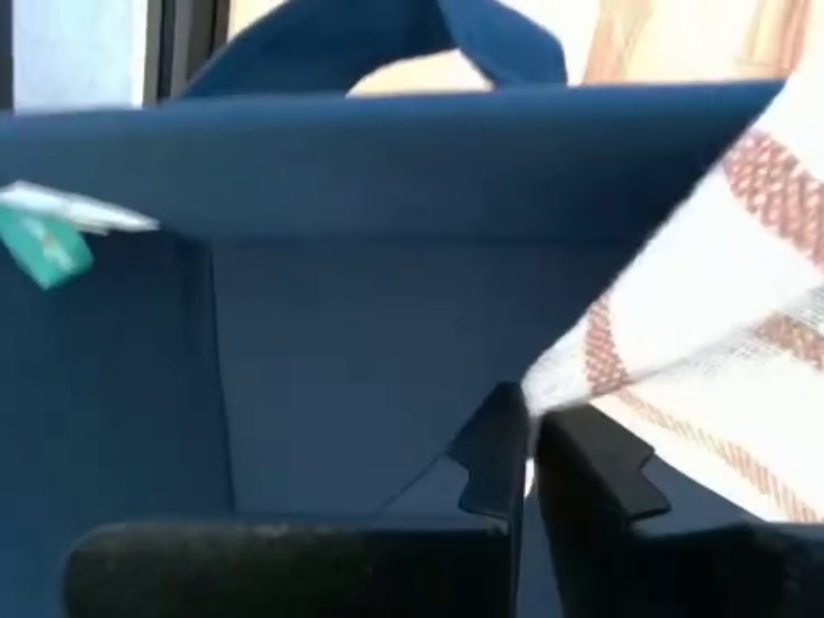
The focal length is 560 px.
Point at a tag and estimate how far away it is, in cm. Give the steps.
Location: (45, 242)
Edge pixels: (11, 251), (57, 218)
Apparent size = sqrt((57 - 11)^2 + (251 - 218)^2) = 57 px
Actual size: about 1.4 cm
Distance from the camera = focal length * actual size / apparent size = 560 * 1.4 / 57 = 13.8 cm
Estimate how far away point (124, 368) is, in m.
0.19
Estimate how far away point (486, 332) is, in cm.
20.2
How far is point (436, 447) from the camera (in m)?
0.22
